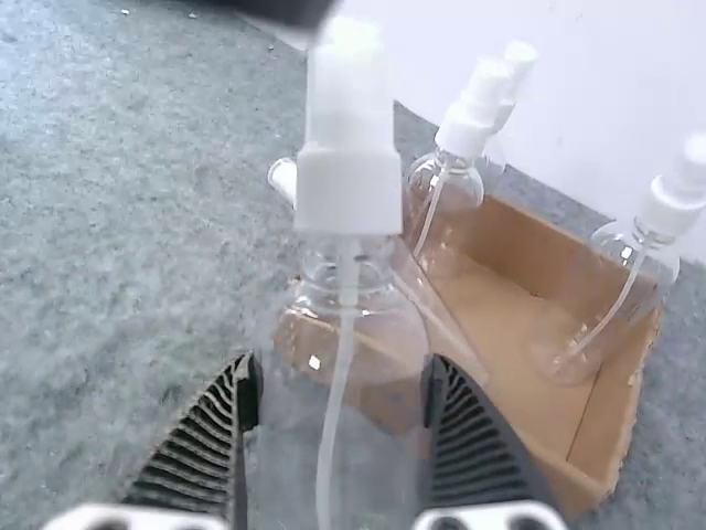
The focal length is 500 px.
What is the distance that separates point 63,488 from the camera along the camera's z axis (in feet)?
0.650

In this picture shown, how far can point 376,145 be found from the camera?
0.358 ft

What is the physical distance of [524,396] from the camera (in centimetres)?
25.8

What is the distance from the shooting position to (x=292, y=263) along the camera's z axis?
295mm

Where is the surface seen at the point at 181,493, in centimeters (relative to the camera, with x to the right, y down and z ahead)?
(-2.8, 3.9, 8.5)

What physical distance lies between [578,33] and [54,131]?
38.1 cm

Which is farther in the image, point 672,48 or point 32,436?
point 672,48

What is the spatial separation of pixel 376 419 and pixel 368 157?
0.211ft

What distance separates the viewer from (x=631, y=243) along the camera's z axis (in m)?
0.225

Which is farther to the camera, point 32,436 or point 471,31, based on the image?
point 471,31

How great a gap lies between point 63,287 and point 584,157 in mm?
379

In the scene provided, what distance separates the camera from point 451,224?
10.78 inches

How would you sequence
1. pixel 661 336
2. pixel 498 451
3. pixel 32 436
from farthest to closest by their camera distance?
1. pixel 661 336
2. pixel 32 436
3. pixel 498 451

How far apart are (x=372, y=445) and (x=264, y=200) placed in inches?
9.00

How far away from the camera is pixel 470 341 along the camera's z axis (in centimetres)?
27.6

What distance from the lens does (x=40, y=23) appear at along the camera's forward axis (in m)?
0.445

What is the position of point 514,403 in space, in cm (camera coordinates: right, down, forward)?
(8.4, 7.1, 25.5)
